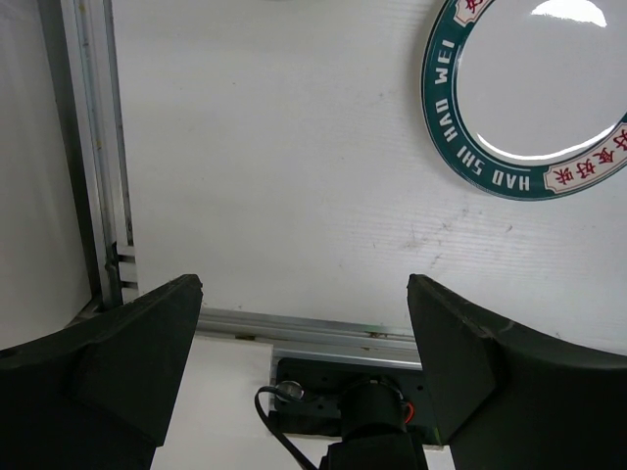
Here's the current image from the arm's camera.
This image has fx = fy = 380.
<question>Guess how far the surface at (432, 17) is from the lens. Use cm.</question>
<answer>approximately 26.4 cm</answer>
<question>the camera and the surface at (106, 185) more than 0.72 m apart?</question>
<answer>no</answer>
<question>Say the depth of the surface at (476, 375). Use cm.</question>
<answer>approximately 8.6 cm</answer>
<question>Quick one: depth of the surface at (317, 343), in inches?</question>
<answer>approximately 15.3 in</answer>
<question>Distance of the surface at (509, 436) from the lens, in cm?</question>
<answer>approximately 7.2 cm</answer>
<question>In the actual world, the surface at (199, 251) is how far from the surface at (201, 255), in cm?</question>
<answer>approximately 0.4 cm</answer>
